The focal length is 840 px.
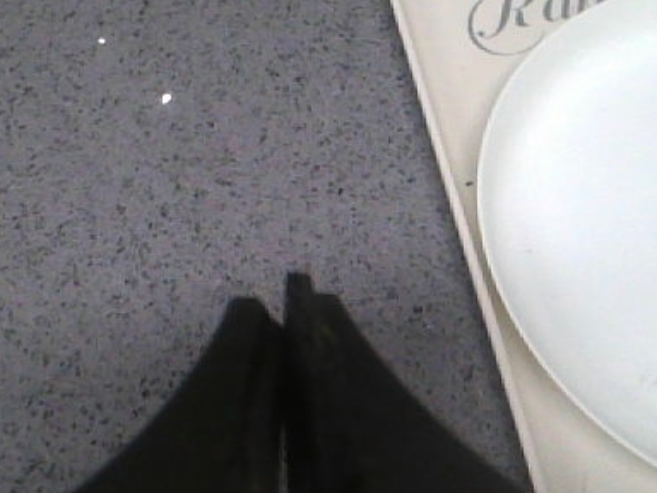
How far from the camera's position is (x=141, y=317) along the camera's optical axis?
282mm

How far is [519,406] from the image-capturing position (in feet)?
0.85

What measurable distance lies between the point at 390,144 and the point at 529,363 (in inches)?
3.52

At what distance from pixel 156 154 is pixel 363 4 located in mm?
103

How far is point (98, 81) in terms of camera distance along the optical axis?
1.033ft

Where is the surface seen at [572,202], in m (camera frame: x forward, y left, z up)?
(0.295, -0.084, 0.015)

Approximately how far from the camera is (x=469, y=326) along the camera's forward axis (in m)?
0.28

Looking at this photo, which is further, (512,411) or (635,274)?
(635,274)

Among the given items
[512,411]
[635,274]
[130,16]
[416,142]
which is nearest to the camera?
[512,411]

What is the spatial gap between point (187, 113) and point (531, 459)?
0.17 metres

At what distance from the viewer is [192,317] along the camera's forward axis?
0.28 metres

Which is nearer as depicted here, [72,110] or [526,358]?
[526,358]

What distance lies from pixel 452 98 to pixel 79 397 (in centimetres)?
16.7

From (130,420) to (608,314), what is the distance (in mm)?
156

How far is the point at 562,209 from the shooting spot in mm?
294

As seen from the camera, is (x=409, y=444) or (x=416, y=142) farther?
(x=416, y=142)

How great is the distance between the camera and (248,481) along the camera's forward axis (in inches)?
3.01

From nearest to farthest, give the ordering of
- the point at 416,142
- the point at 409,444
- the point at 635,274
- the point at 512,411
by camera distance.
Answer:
the point at 409,444, the point at 512,411, the point at 635,274, the point at 416,142

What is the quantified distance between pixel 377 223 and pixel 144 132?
9.3cm

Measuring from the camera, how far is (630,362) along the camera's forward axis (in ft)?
0.90

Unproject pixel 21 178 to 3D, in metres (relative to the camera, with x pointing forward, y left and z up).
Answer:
(0.300, 0.112, 0.024)

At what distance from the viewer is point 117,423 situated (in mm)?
269

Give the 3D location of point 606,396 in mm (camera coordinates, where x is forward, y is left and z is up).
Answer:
(269, -84, -45)
